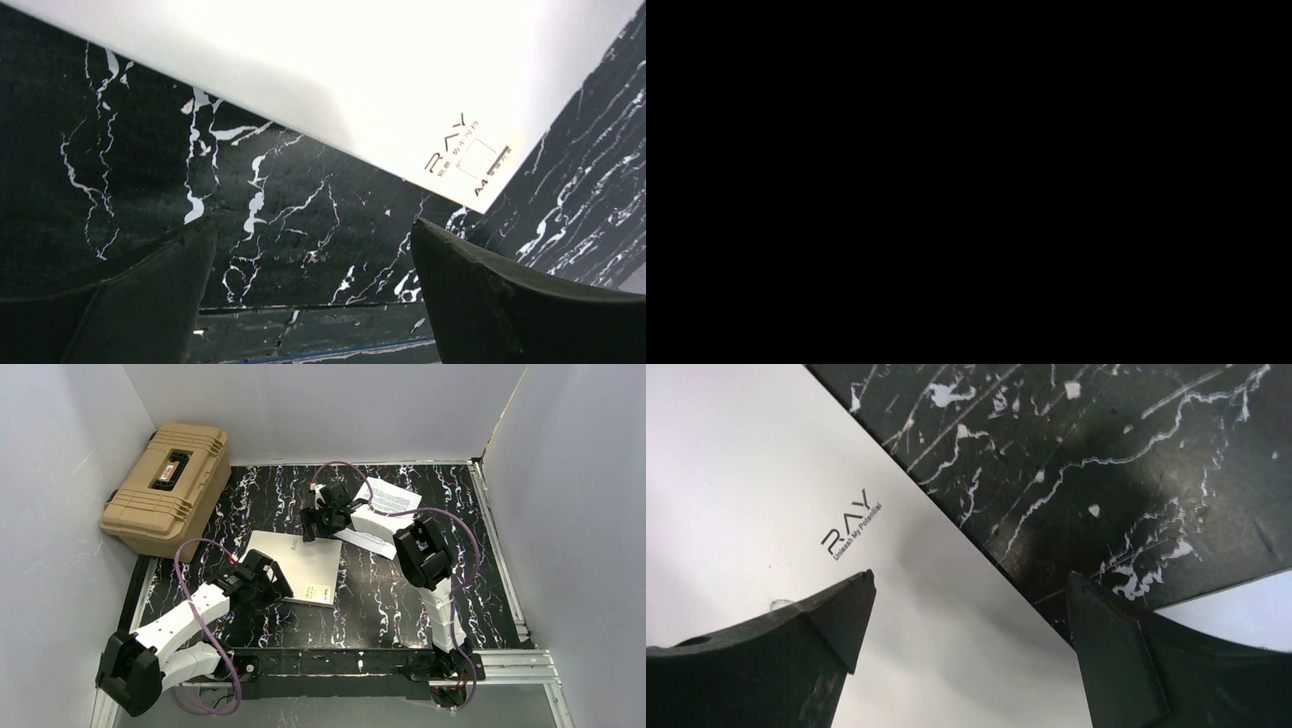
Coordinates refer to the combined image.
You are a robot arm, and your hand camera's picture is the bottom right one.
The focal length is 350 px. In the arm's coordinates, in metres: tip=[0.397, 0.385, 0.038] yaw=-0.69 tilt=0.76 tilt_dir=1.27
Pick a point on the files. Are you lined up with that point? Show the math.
Files: at (1262, 608)
Where the gripper would land if it went straight down: (980, 571)
Error right in the image ≈ 0.114 m
Error up in the image ≈ -0.006 m
Image right, in the arm's axes = (cos(yaw), sin(yaw)) = (cos(-0.69), sin(-0.69)) = (0.771, -0.637)
Image up, in the arm's axes = (-sin(yaw), cos(yaw)) = (0.637, 0.771)
Move = error right · image right + error up · image up = 0.114 · (0.771, -0.637) + (-0.006) · (0.637, 0.771) = (0.084, -0.077) m
Goal = tip + move = (0.397, 0.385) + (0.084, -0.077) = (0.481, 0.308) m
Length of the move = √(0.084² + (-0.077)²) = 0.114 m
Lined up (within 0.02 m)? 0.114 ≥ 0.02, so no
